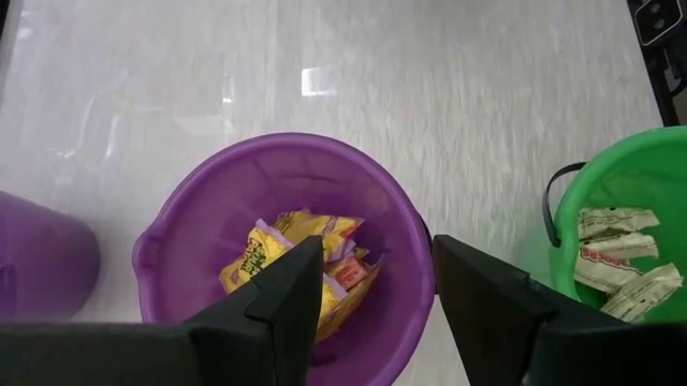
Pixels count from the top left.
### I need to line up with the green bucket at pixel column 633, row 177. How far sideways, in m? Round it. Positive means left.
-0.19

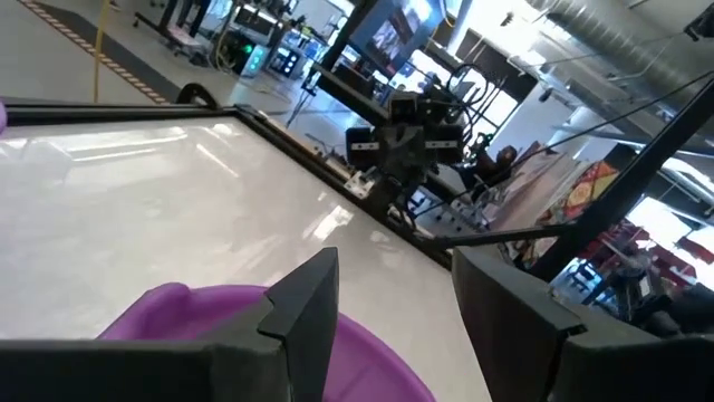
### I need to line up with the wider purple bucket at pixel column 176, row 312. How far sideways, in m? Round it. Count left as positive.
0.08

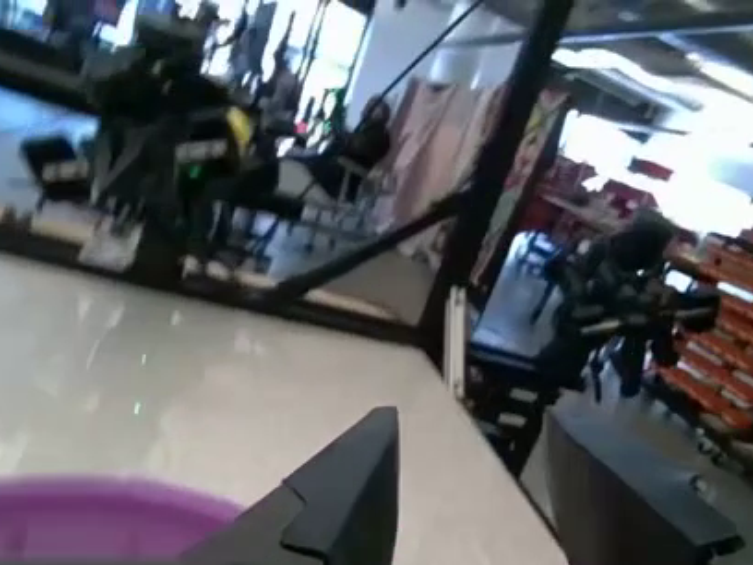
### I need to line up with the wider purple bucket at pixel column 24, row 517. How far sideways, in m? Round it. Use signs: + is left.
0.11

